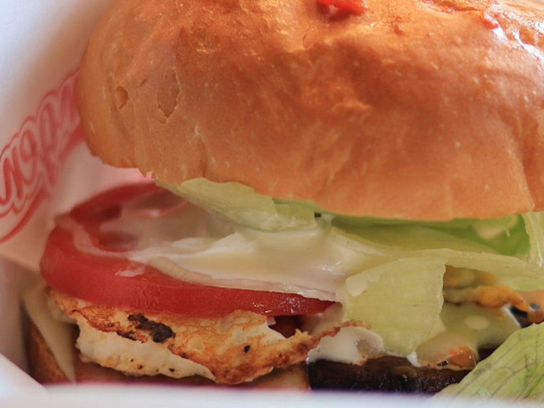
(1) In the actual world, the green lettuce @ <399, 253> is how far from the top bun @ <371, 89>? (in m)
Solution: 0.038 metres.
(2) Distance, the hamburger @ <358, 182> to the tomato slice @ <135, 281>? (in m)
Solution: 0.053 metres.
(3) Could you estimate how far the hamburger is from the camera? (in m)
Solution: 0.382 metres.
